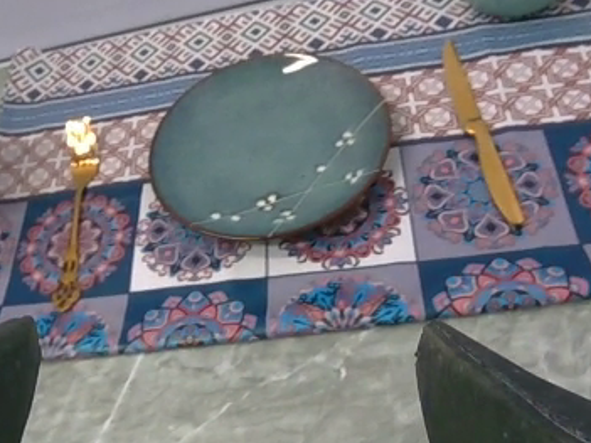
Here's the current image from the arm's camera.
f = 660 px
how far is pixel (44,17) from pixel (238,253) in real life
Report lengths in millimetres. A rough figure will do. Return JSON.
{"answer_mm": 403}
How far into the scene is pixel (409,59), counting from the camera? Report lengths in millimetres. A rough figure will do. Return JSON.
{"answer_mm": 635}
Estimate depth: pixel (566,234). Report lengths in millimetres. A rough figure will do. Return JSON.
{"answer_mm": 500}
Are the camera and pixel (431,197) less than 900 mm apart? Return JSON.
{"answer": true}
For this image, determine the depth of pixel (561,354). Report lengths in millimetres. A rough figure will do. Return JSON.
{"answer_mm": 452}
